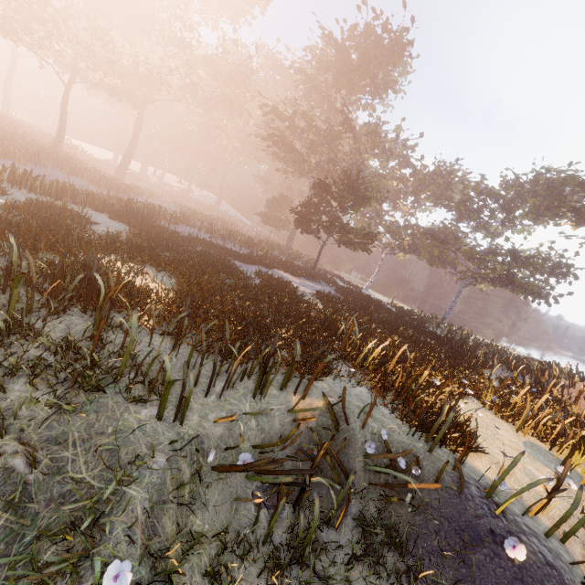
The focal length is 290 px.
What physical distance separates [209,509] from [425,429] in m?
4.75

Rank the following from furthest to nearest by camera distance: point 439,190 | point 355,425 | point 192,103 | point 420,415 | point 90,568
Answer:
point 192,103 → point 439,190 → point 420,415 → point 355,425 → point 90,568

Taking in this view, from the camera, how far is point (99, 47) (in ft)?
126

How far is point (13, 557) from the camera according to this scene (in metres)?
2.72

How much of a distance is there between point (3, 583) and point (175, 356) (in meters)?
3.21

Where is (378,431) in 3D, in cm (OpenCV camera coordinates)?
(173, 279, 586)

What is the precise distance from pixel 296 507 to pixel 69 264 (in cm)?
732

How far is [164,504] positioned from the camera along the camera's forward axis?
9.78 feet

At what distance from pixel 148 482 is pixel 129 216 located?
19.5m

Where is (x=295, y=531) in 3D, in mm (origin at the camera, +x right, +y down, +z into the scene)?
(44, 3297, 4035)

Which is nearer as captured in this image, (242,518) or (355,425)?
(242,518)

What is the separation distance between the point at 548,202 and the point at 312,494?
1414 inches

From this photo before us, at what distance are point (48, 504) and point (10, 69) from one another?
7446 centimetres

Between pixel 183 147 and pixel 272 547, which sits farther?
pixel 183 147

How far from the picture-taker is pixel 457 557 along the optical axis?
4543 mm

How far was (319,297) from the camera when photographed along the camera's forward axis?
55.5 ft

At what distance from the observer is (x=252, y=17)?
43.9m

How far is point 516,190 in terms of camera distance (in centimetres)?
2819

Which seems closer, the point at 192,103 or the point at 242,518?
the point at 242,518

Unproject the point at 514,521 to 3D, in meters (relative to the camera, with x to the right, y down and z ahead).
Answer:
(3.65, 3.77, 4.81)

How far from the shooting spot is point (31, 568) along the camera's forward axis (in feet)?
8.91

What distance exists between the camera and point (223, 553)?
365cm

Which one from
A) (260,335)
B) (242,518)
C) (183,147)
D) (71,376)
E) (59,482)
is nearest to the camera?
(59,482)
